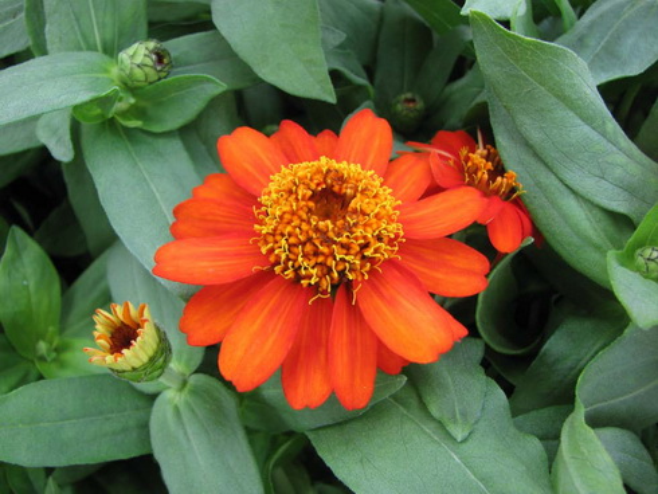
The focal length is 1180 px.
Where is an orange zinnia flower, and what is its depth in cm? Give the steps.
Position in the image: (320, 261)
Endpoints: (161, 247), (484, 279)
Span in pixels = √((484 − 161)² + (279 − 247)²) = 325 px
Physical span ≈ 4.3 cm
Distance = focal length × physical span ÷ span in pixels = 1180 × 4.3 ÷ 325 = 15.6 cm
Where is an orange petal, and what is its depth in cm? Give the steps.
Position in the image: (352, 353)
Endpoints: (344, 285), (356, 408)
Span in pixels = √((356 − 344)² + (408 − 285)²) = 124 px
Physical span ≈ 1.6 cm
Distance = focal length × physical span ÷ span in pixels = 1180 × 1.6 ÷ 124 = 15.2 cm
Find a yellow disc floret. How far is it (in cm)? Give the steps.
Position in the image: (326, 223)
Endpoints: (258, 222), (400, 224)
Span in pixels = √((400 − 258)² + (224 − 222)²) = 142 px
Physical span ≈ 1.9 cm
Distance = focal length × physical span ÷ span in pixels = 1180 × 1.9 ÷ 142 = 15.8 cm
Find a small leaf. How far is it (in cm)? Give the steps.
Position in the image: (454, 387)
Endpoints: (453, 436), (457, 342)
Span in pixels = √((457 − 453)² + (436 − 342)²) = 94 px
Physical span ≈ 1.3 cm
Distance = focal length × physical span ÷ span in pixels = 1180 × 1.3 ÷ 94 = 16.3 cm
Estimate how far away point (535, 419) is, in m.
0.169
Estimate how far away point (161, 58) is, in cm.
18.4
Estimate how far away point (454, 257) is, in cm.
16.0
